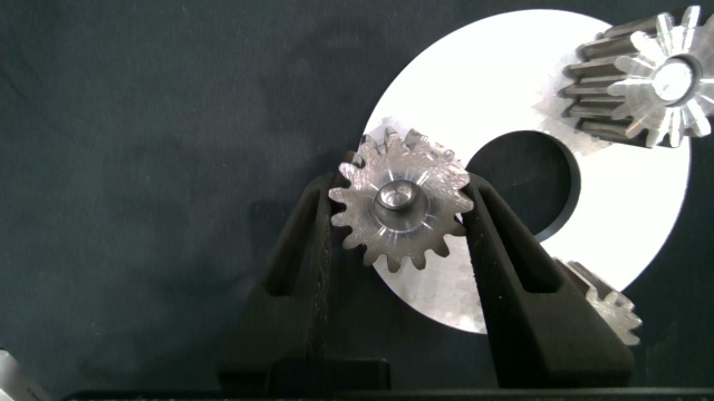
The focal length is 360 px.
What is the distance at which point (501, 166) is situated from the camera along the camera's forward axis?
15.1cm

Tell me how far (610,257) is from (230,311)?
0.575 feet

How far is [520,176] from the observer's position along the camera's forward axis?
152 mm

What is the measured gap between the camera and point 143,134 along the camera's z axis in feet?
0.502

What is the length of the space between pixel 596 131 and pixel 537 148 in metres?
0.023

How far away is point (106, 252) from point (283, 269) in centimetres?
13.3

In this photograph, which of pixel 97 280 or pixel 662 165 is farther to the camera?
pixel 97 280

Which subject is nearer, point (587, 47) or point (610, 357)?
point (610, 357)

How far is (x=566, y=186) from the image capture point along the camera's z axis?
0.500 feet

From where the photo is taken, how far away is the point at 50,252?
0.555 feet

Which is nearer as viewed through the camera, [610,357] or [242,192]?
[610,357]

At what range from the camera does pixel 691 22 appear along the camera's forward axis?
105 mm

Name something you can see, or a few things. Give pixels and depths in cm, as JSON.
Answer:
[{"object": "blunt-toothed gear", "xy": [398, 212], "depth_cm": 10.6}]

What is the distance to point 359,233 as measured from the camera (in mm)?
106

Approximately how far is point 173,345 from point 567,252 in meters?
0.192

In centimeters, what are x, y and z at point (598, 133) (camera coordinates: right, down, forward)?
(8.5, -2.4, 12.9)

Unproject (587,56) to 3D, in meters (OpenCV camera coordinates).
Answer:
(0.082, -0.053, 0.130)

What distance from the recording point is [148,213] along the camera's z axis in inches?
6.41
